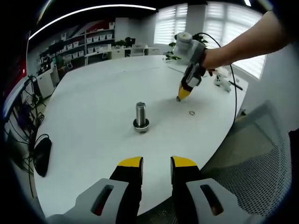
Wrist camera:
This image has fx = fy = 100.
the surface at <190, 108>–the threaded stud at <141, 116> distance: 0.18 meters
the surface at <82, 65>–the surface at <120, 41> distance: 2.49 meters
the surface at <193, 154>–the surface at <86, 71> distance: 0.84 meters
the surface at <193, 71>–the surface at <115, 186> distance: 0.27 meters
depth to the threaded stud at <141, 116>: 0.20 meters
closer: the surface at <86, 71> or the surface at <120, 41>: the surface at <86, 71>
sensor-to-surface at <115, 186> distance: 0.05 meters
the surface at <193, 71> range from camera: 0.23 meters
